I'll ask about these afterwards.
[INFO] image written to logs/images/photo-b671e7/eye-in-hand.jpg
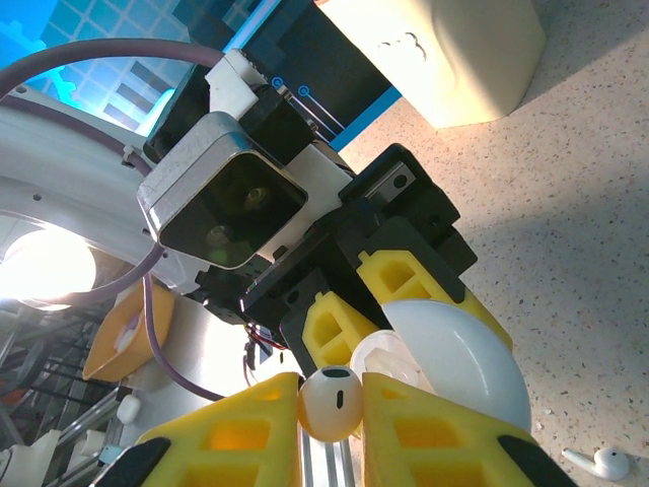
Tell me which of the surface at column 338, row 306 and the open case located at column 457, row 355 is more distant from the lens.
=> the surface at column 338, row 306
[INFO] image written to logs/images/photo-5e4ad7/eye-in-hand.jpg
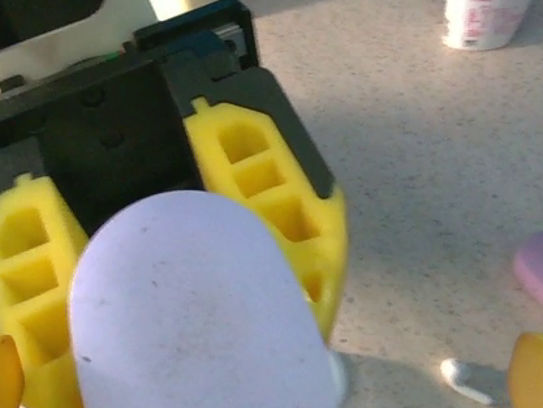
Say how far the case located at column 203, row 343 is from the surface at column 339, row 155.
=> 362 mm
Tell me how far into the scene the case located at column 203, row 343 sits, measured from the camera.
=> 85 mm
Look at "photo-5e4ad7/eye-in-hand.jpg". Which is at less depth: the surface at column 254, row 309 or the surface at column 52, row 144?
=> the surface at column 254, row 309
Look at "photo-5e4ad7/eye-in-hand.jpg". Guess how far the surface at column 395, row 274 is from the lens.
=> 371 mm
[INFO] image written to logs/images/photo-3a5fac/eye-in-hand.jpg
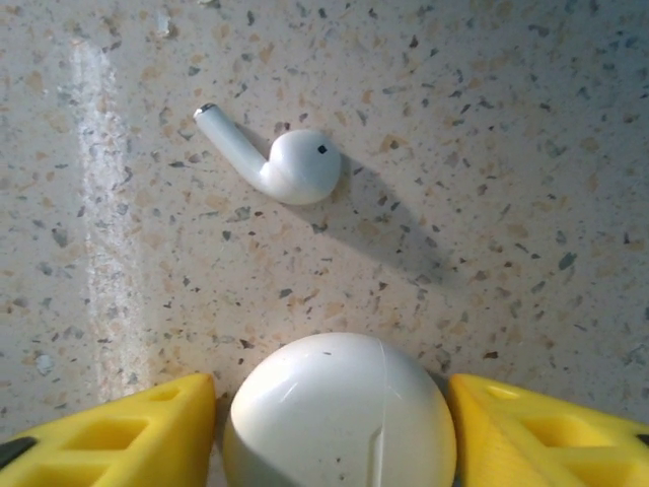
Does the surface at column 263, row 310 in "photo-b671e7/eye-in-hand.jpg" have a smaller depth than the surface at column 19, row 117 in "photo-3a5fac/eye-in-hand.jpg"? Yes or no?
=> no
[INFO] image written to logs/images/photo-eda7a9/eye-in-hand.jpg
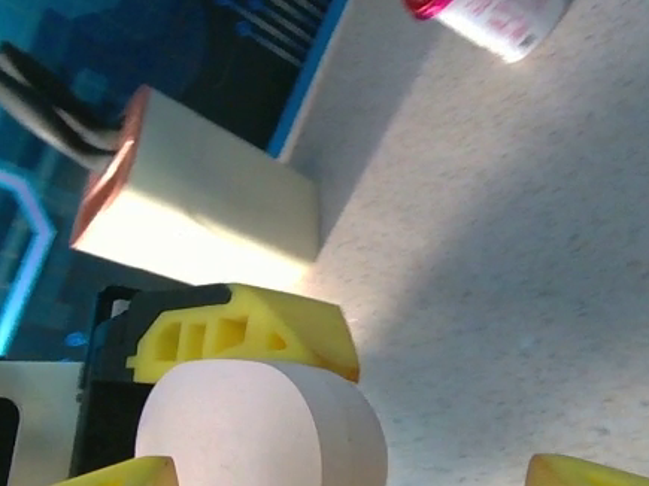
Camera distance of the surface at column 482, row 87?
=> 477 mm
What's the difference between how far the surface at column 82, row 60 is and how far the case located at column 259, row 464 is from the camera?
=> 579 mm
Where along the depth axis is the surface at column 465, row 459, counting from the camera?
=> 358 mm
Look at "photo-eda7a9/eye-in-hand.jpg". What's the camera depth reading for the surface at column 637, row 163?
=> 338 mm
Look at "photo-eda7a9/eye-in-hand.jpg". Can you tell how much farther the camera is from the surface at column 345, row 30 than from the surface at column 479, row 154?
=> 279 mm
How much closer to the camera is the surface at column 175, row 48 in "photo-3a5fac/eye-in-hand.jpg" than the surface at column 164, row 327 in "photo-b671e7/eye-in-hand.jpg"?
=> 671 mm
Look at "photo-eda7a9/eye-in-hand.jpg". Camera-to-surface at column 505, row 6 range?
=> 409 mm
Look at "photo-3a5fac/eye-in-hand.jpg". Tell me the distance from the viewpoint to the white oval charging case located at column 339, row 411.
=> 74 mm
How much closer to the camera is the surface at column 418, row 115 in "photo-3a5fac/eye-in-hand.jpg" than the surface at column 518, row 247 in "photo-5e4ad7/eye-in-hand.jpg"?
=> 284 mm
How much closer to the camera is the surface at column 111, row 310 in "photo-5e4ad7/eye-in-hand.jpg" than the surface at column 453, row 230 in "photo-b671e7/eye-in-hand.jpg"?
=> 90 mm
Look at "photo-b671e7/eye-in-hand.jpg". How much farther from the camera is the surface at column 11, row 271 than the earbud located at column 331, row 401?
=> 398 mm
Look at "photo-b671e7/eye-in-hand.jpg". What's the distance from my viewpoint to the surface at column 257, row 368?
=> 516 mm
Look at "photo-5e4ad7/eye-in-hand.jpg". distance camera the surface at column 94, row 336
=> 87 mm
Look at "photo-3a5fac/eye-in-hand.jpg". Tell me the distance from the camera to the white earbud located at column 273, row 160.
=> 80 mm
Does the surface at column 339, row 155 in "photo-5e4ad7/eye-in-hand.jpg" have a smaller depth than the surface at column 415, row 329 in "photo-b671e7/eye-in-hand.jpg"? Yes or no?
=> no
